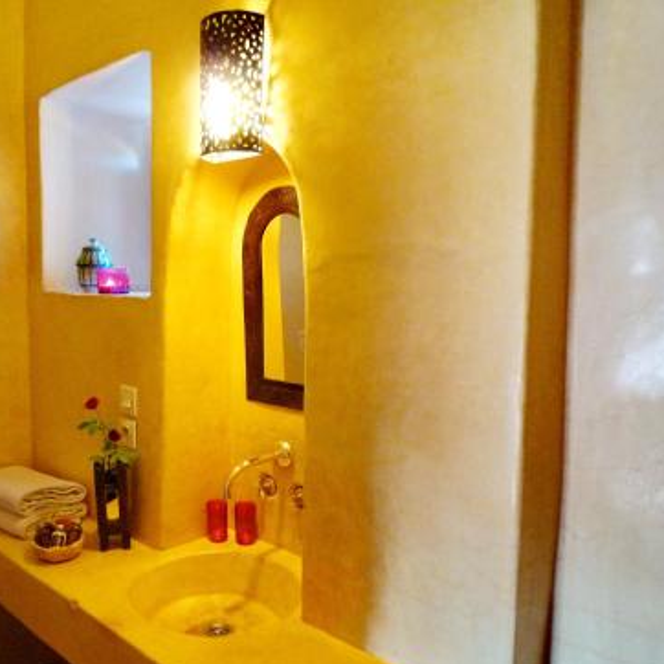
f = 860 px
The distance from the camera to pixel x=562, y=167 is 1.49 m.
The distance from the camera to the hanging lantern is 1.81 m.
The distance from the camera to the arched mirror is 2.19 m.
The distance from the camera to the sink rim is 2.19 m.
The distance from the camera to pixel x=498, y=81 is 1.47 m.
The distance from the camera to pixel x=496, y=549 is 1.50 m.
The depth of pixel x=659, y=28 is 1.39 m.
